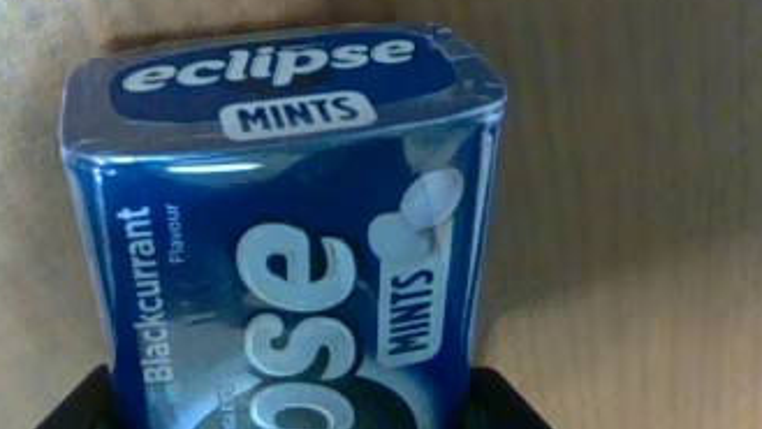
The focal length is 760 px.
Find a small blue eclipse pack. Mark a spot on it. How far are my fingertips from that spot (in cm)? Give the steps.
Where the fingertips would meet: pixel (282, 408), depth: about 9.5 cm
Small blue eclipse pack: pixel (281, 154), depth: about 6.4 cm
Ahead = object depth - fingertip depth = 6.4 - 9.5 = -3.1 cm
Right of the fingertips: about 0.0 cm
Down from the fingertips: about -3.3 cm
Distance = sqrt(ahead^2 + right^2 + down^2) = sqrt((-3.1)^2 + 0.0^2 + (-3.3)^2) = 4.5 cm
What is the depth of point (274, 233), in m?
0.067
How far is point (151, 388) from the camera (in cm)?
7.5
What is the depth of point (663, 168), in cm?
10.4
